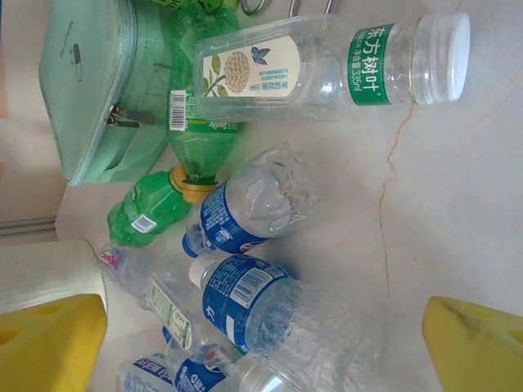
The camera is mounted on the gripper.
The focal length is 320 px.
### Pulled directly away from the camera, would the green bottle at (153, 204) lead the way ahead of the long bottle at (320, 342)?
yes

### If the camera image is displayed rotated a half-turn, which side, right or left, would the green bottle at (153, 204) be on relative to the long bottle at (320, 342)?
right

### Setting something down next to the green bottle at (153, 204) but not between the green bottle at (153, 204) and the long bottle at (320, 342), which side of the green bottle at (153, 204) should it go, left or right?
left

